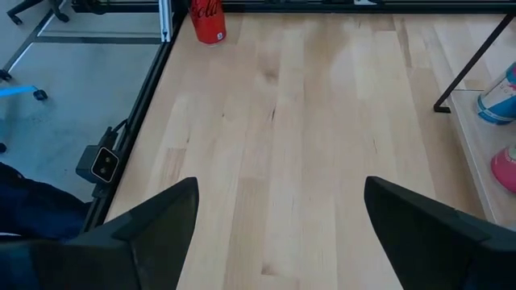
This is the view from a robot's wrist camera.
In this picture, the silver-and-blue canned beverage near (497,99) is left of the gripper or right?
The silver-and-blue canned beverage near (497,99) is positioned to the gripper's right.
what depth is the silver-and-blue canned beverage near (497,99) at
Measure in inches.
The photo places the silver-and-blue canned beverage near (497,99) at a depth of 13 inches.
